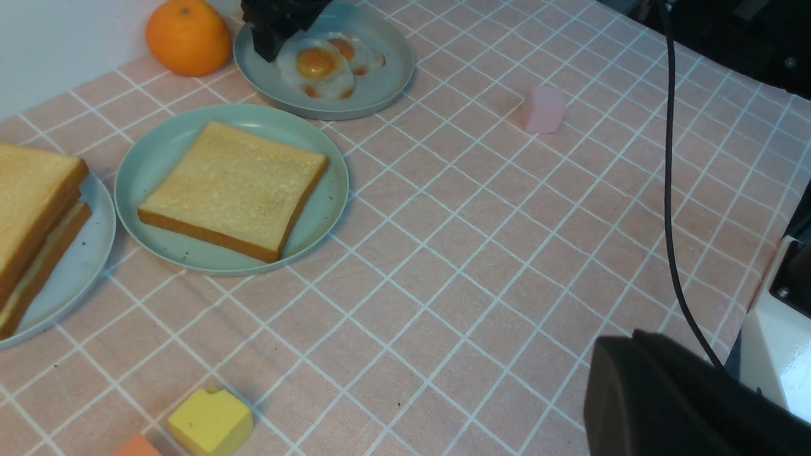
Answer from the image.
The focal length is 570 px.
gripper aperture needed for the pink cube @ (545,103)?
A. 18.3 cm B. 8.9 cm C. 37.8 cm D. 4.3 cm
D
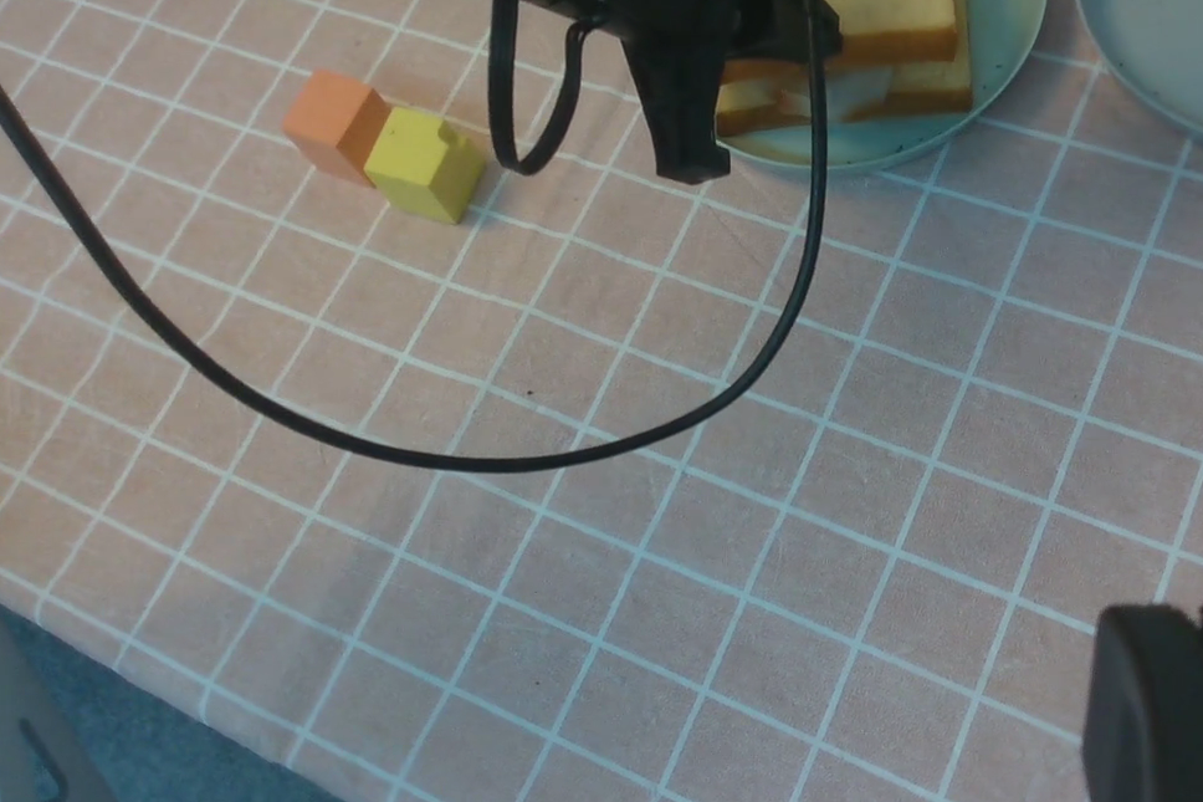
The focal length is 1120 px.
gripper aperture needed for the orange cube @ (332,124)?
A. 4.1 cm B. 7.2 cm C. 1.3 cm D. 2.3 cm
A
